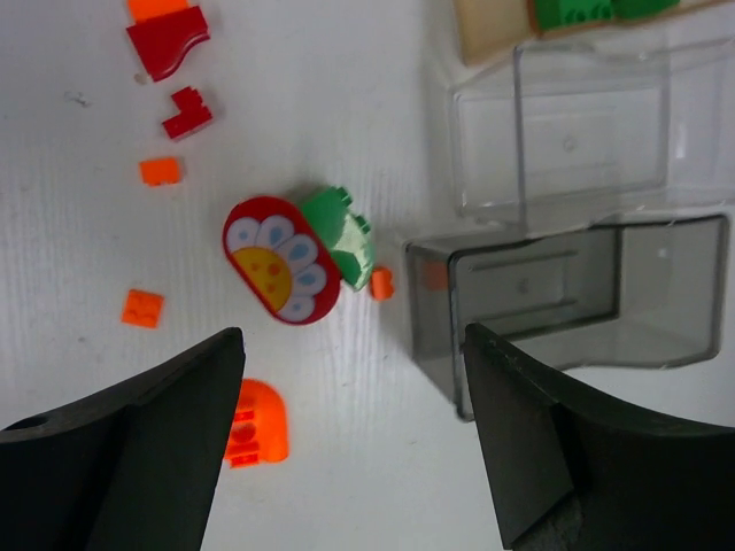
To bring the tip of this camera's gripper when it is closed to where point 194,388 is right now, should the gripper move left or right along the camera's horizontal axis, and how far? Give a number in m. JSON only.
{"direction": "left", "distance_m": 0.037}

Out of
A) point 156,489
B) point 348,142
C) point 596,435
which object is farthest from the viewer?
point 348,142

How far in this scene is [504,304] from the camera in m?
0.277

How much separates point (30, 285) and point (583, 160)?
304 mm

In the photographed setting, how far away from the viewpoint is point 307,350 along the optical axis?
248 mm

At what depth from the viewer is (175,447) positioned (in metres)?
0.097

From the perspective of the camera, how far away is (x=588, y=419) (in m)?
0.072

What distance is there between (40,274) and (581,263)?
11.70 inches

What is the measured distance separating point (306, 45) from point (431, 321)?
0.149m

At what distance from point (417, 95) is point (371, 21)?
4.3 centimetres

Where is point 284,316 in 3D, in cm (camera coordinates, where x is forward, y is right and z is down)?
(20.9, -3.9, 1.7)

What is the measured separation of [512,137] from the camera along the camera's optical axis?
0.850ft

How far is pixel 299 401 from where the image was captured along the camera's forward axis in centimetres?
25.2

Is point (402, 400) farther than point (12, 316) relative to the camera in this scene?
Yes

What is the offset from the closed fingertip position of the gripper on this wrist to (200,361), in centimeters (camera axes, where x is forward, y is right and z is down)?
(-3.7, -3.7, 0.1)

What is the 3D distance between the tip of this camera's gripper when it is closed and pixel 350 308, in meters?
0.101

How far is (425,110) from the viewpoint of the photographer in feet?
0.793

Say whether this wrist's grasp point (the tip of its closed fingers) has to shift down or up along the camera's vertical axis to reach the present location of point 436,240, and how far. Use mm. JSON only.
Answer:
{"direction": "up", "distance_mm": 40}

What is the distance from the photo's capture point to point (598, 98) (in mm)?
270

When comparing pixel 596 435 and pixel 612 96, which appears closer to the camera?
pixel 596 435

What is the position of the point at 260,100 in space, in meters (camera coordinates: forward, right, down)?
(0.218, -0.053, -0.086)

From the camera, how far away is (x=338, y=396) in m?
0.258

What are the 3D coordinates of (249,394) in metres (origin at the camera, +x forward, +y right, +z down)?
(0.238, -0.063, 0.061)

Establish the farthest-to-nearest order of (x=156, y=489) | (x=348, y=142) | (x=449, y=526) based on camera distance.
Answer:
1. (x=449, y=526)
2. (x=348, y=142)
3. (x=156, y=489)

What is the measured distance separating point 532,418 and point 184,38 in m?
0.200

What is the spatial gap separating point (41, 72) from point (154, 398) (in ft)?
0.591

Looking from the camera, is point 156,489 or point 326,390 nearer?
point 156,489
